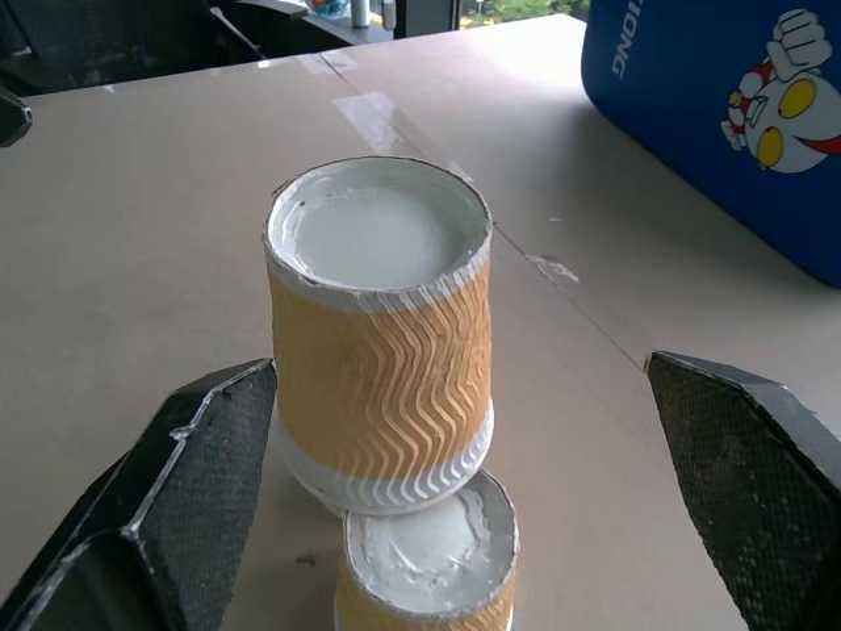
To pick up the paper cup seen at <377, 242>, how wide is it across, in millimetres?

approximately 57 millimetres

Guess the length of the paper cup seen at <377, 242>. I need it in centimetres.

approximately 9.9 centimetres

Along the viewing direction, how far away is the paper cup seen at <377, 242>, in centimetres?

approximately 13.3 centimetres

